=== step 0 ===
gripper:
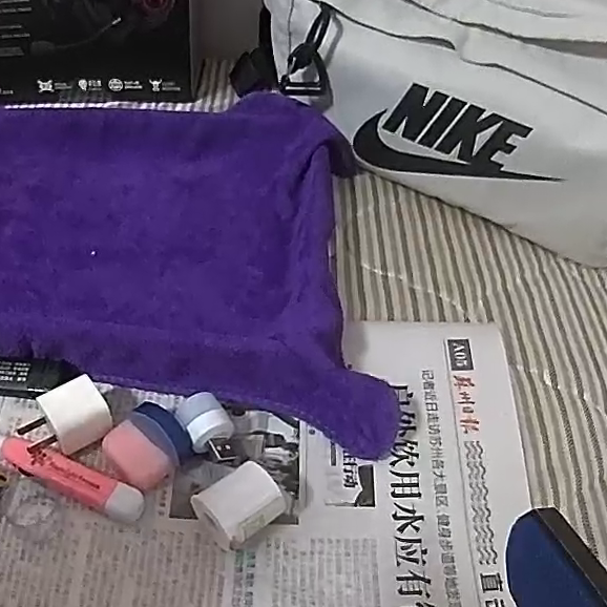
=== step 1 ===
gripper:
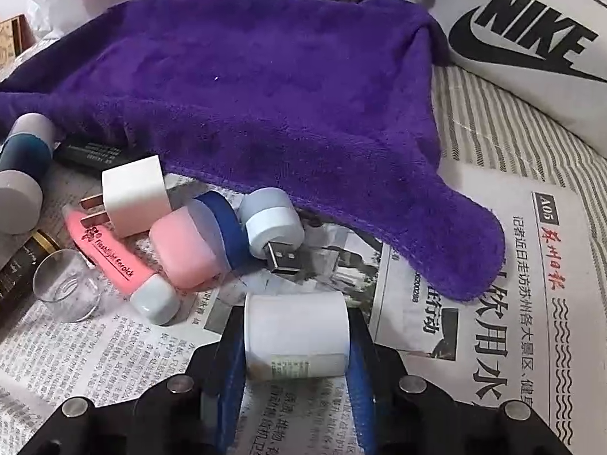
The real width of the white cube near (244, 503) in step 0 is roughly 3.5 centimetres.
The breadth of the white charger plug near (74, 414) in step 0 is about 3.2 centimetres.
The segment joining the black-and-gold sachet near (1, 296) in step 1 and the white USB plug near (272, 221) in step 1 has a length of 12.9 centimetres.
